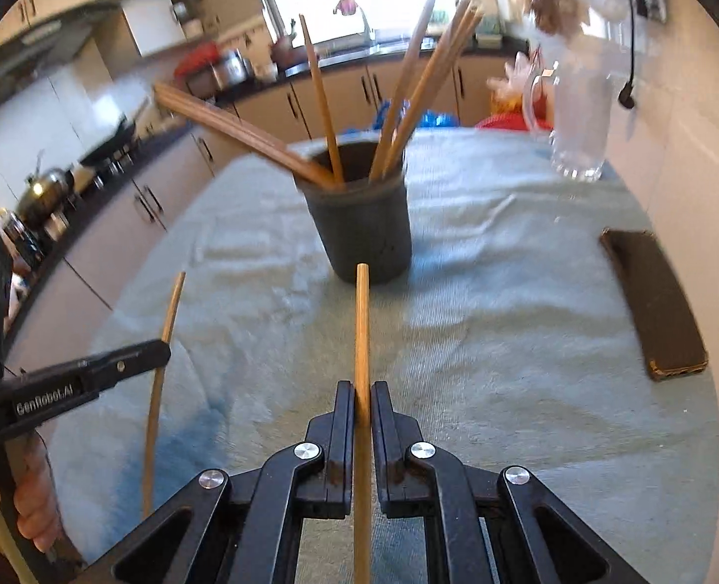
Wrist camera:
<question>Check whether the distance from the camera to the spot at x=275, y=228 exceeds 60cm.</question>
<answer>no</answer>
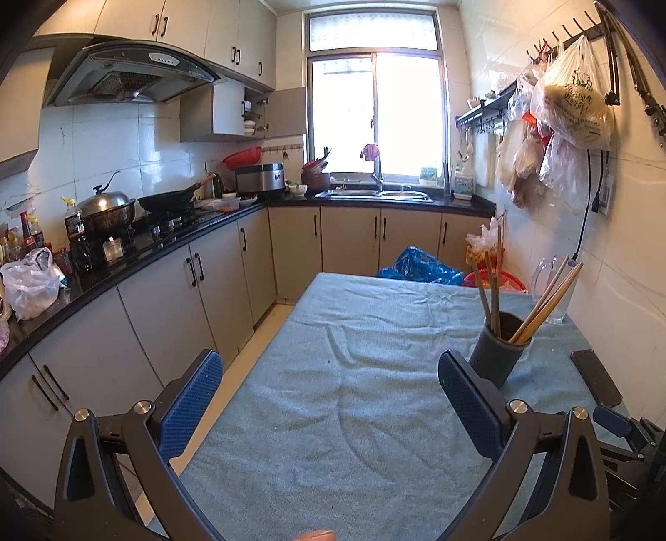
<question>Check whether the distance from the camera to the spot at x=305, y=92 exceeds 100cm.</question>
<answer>yes</answer>
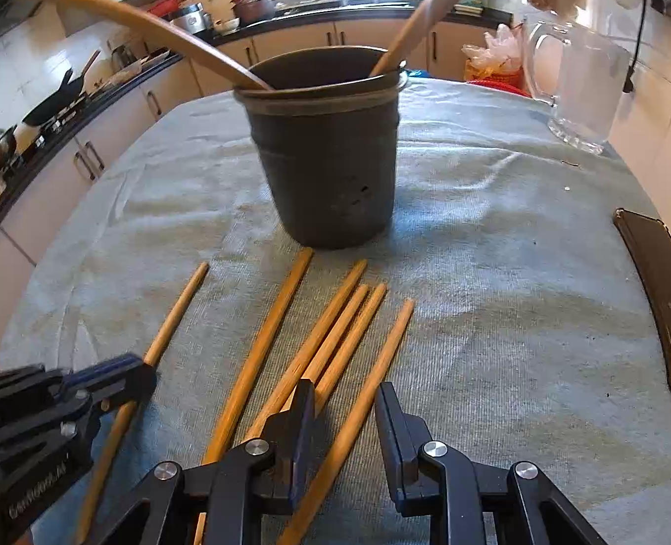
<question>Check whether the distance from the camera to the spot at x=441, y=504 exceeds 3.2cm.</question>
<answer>yes</answer>
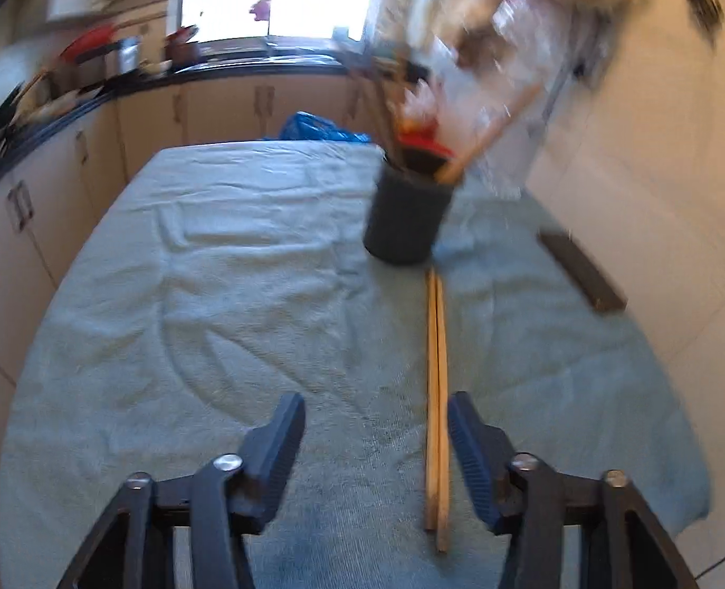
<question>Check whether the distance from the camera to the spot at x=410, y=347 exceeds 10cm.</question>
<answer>yes</answer>
